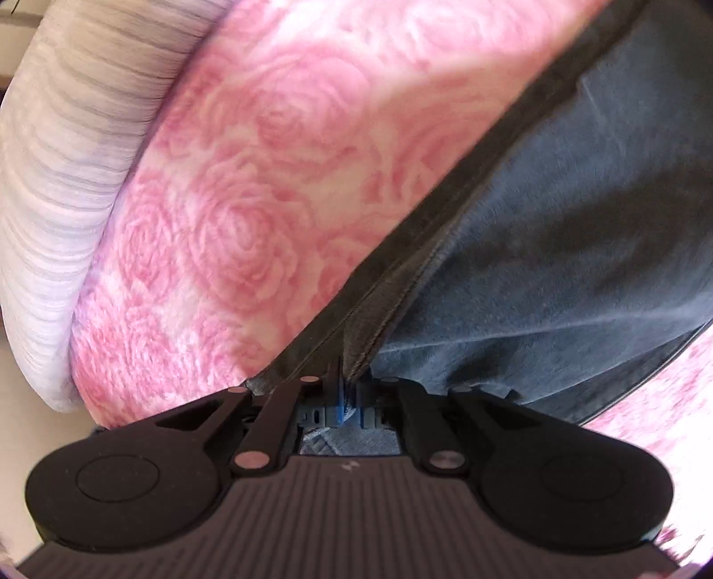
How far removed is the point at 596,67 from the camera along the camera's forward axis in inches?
4.52

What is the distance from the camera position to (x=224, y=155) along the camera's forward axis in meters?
0.226

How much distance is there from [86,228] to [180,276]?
0.389ft

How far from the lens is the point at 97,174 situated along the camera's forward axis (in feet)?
0.713

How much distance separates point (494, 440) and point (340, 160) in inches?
6.99

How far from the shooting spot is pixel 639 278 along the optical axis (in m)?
0.126

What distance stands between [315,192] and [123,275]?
0.247m

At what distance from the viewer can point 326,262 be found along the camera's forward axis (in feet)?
0.682

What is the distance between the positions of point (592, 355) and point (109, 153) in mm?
381

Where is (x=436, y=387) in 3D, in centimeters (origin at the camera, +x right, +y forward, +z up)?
(4.6, 17.5, -5.3)

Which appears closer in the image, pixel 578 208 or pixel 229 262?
pixel 578 208

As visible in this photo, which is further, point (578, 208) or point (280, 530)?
point (578, 208)

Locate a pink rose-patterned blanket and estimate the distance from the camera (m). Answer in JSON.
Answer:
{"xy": [276, 187], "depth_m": 0.214}

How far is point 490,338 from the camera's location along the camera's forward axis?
0.513 ft

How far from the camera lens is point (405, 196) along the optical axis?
7.20 inches

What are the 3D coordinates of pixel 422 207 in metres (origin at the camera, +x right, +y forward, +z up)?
(0.036, 0.172, 0.044)

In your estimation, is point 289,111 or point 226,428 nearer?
point 226,428

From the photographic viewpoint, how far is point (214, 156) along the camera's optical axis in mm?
230
